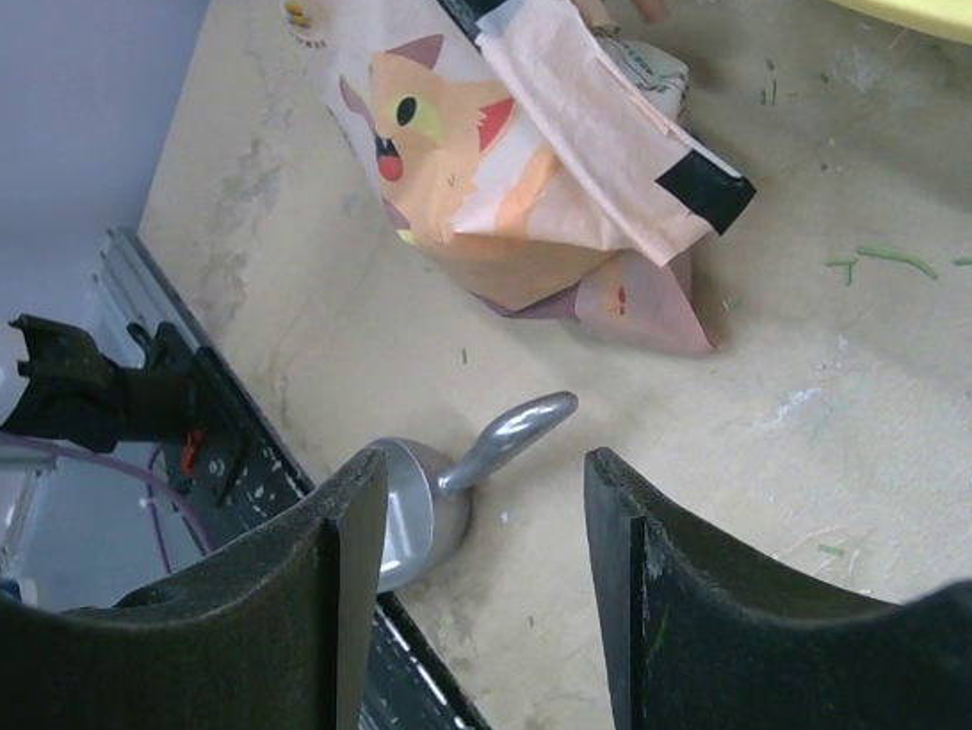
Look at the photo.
1. closer to the fingers: the scoop or the bag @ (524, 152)
Reply in plain English.
Of the scoop and the bag, the manipulator's fingertips sit nearer to the bag.
